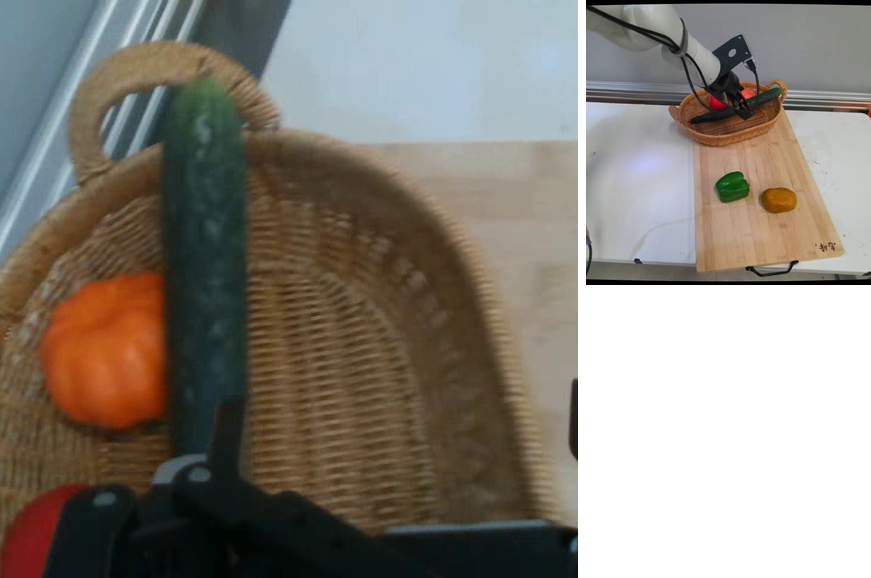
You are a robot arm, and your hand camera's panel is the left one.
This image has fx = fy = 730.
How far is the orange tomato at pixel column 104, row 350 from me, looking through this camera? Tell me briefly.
About 0.326 m.

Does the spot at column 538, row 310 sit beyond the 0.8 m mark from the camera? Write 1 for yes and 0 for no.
0

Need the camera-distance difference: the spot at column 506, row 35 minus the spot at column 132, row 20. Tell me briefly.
-0.097 m, approximately.

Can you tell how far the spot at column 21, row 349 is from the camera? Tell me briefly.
The spot at column 21, row 349 sits about 0.368 m away.

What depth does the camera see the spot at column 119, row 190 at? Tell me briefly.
The spot at column 119, row 190 sits about 0.367 m away.

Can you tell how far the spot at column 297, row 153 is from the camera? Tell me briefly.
Around 0.341 m.

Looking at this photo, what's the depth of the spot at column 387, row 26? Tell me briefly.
0.422 m from the camera.

